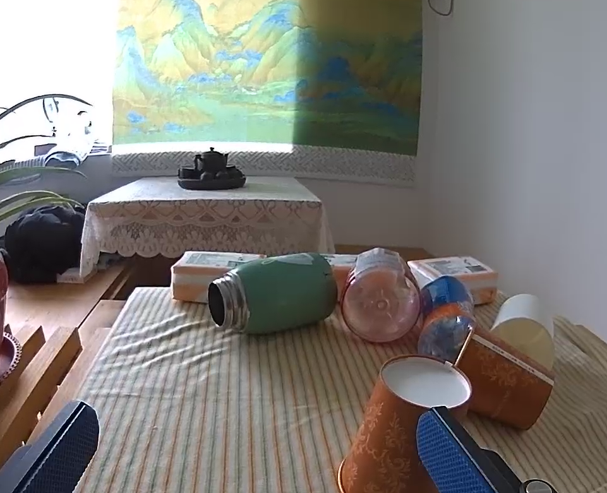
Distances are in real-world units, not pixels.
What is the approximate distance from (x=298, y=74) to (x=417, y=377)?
67.90 inches

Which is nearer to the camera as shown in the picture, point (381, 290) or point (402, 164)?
point (381, 290)

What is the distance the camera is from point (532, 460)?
0.758ft

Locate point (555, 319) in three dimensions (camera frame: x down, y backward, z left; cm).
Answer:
(10.0, -51.4, -40.3)

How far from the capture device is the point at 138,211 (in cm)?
107.4

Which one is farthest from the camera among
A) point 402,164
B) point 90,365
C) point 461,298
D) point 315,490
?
point 402,164

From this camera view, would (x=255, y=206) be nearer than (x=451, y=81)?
Yes

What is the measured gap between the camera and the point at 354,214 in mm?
1922

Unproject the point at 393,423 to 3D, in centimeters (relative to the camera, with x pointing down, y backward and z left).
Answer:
(8.9, -18.1, -4.8)

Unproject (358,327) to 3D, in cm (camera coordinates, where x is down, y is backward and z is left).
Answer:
(8.4, -39.7, -5.8)

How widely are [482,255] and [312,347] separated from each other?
1325mm

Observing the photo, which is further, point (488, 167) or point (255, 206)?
point (488, 167)

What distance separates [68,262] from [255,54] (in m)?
1.204

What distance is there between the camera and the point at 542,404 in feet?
0.802

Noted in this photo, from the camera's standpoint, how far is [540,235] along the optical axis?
1.144 meters

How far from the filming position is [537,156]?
114.5 cm

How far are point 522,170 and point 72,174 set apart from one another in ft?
6.330

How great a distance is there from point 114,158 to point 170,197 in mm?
734

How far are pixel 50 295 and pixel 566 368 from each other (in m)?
1.395

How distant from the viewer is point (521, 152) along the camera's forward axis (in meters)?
1.230

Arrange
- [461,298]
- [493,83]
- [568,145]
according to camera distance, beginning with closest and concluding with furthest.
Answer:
[461,298]
[568,145]
[493,83]

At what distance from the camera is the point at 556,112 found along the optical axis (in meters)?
1.025

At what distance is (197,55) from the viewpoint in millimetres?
1589
